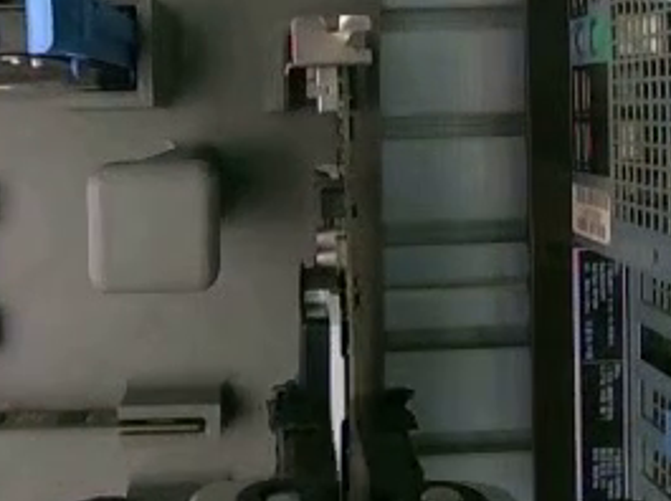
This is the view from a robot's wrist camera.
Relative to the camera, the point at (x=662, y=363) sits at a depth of 34 centimeters.
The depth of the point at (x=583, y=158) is 34 centimeters.
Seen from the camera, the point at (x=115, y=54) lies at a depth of 28 centimeters.
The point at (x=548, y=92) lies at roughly 35 centimeters from the camera.
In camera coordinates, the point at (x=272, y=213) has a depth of 37 centimeters.
